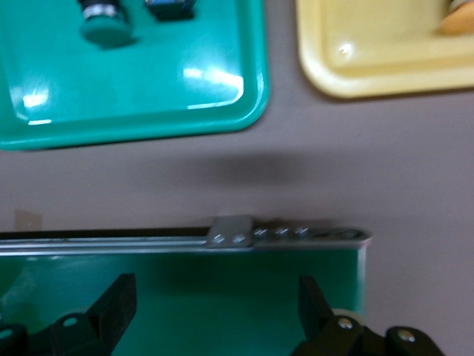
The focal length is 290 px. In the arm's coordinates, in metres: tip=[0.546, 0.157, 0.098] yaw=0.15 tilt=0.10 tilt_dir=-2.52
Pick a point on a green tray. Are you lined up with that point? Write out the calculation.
Green tray: pixel (191, 77)
Spot straight below the gripper: (227, 257)
Offset right in the image ≈ -0.036 m
Offset up in the image ≈ 0.133 m
Image right, in the arm's axes = (cos(yaw), sin(yaw)) = (cos(0.15), sin(0.15)) = (0.989, 0.149)
Image up, in the arm's axes = (-sin(yaw), cos(yaw)) = (-0.149, 0.989)
Move = offset right × image right + offset up × image up = -0.036 × (0.989, 0.149) + 0.133 × (-0.149, 0.989) = (-0.055, 0.126) m
New position = tip + move = (0.546, 0.157) + (-0.055, 0.126) = (0.491, 0.283) m
Length of the move = √((-0.055)² + 0.126²) = 0.137 m
Lined up (within 0.02 m)? 0.137 ≥ 0.02, so no
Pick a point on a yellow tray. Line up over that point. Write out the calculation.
Yellow tray: pixel (364, 47)
Spot straight below the gripper: (227, 257)
Offset right in the image ≈ 0.107 m
Offset up in the image ≈ 0.151 m
Image right, in the arm's axes = (cos(yaw), sin(yaw)) = (cos(0.15), sin(0.15)) = (0.989, 0.149)
Image up, in the arm's axes = (-sin(yaw), cos(yaw)) = (-0.149, 0.989)
Move = offset right × image right + offset up × image up = 0.107 × (0.989, 0.149) + 0.151 × (-0.149, 0.989) = (0.083, 0.165) m
New position = tip + move = (0.546, 0.157) + (0.083, 0.165) = (0.629, 0.322) m
Length of the move = √(0.083² + 0.165²) = 0.185 m
Lined up before the move (within 0.02 m)? 0.185 ≥ 0.02, so no
